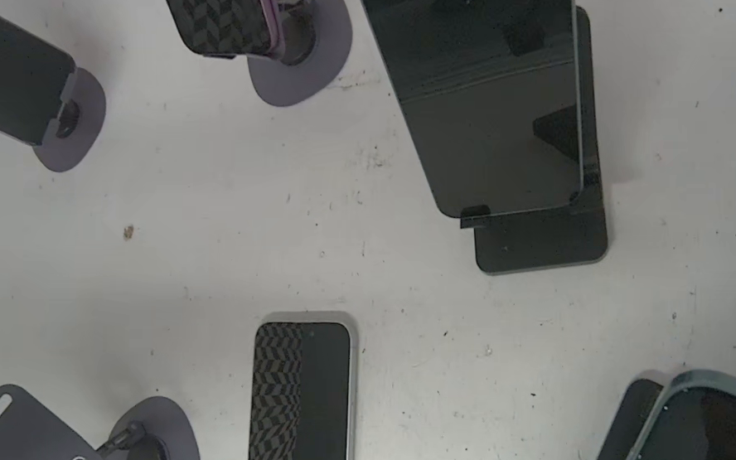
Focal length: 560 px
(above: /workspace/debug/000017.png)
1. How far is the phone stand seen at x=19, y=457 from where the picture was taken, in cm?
about 31.4 centimeters
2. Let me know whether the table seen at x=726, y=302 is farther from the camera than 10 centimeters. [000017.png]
yes
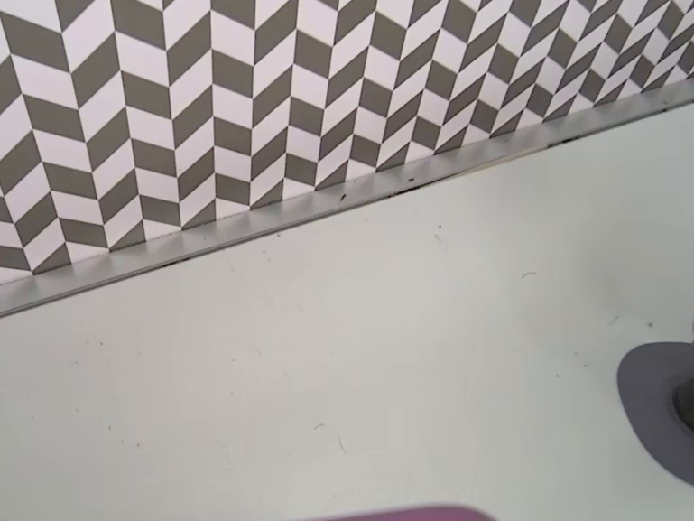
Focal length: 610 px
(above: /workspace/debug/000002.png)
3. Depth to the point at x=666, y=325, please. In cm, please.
about 40.3 centimeters
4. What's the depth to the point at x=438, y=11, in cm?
about 38.9 centimeters
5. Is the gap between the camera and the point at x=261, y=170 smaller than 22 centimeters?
no
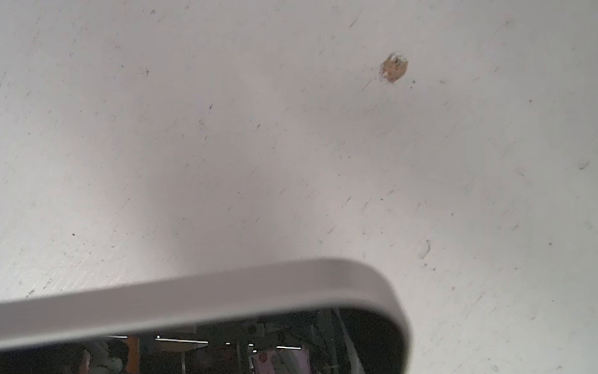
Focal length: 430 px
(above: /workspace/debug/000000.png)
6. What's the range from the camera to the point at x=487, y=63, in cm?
about 22.4 centimeters
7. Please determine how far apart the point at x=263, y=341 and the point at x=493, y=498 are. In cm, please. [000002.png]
about 13.7 centimeters
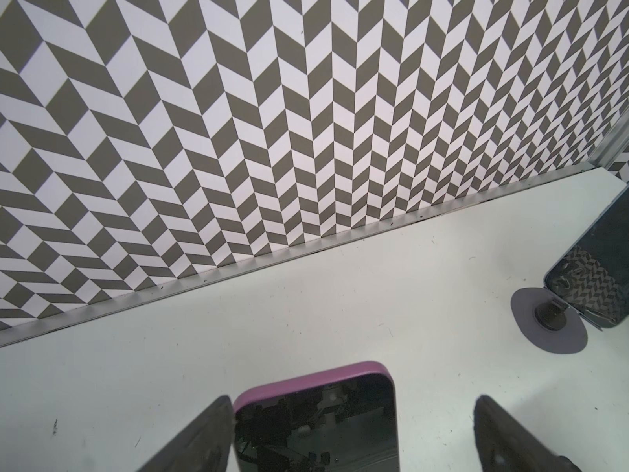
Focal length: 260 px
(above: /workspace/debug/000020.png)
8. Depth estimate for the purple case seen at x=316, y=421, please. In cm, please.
about 11.3 centimeters
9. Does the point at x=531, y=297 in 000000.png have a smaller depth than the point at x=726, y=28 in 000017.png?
yes
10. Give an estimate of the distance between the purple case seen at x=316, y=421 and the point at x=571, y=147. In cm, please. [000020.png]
about 64.1 centimeters
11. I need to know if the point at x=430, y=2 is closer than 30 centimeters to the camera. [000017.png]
yes
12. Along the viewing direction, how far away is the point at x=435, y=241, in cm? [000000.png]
about 21.8 centimeters
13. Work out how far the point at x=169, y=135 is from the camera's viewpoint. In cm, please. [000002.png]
about 34.3 centimeters
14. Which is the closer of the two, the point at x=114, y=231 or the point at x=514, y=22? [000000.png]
the point at x=114, y=231
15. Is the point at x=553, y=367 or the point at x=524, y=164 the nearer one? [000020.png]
the point at x=553, y=367
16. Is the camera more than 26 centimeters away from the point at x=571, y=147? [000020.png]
yes
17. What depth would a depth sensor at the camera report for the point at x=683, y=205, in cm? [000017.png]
about 28.5 centimeters
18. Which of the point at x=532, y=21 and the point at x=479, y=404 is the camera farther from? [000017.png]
the point at x=479, y=404
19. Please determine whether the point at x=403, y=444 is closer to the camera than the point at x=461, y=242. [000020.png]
yes
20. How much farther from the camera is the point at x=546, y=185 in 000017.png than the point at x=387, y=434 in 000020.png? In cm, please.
15.3 centimeters
